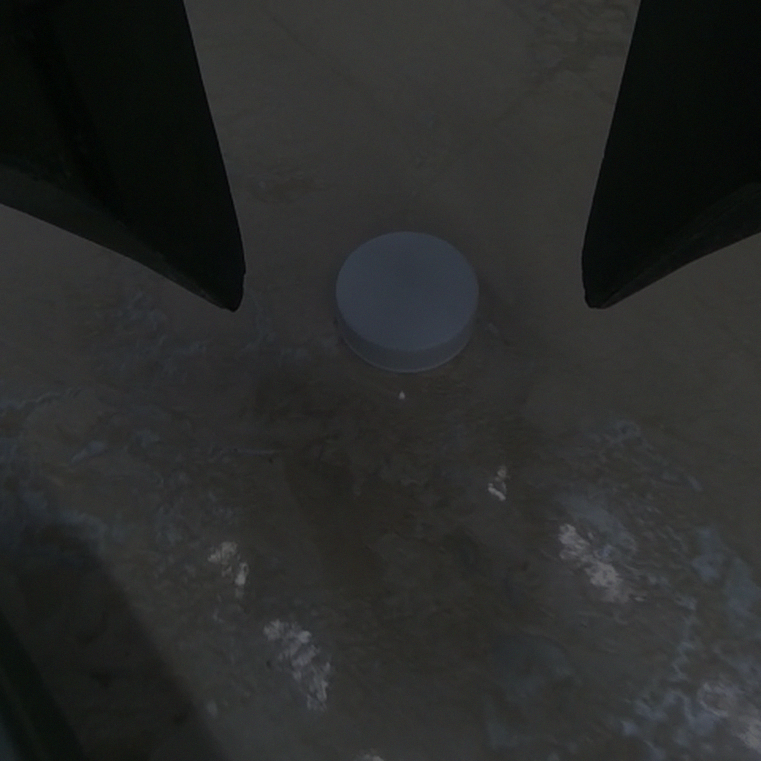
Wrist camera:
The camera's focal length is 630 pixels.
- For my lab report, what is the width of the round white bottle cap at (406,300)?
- 4 centimeters
